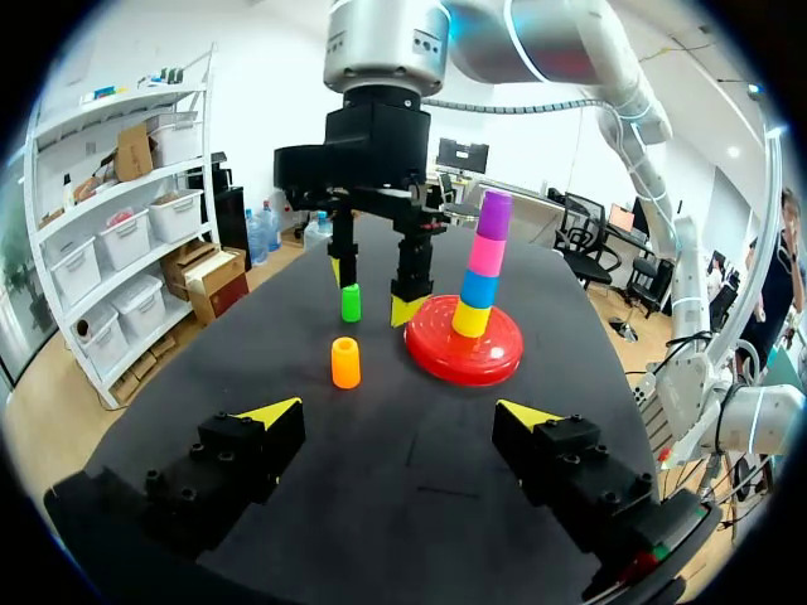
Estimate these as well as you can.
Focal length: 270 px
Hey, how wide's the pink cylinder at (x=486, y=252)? Best guess: 3.9 cm.
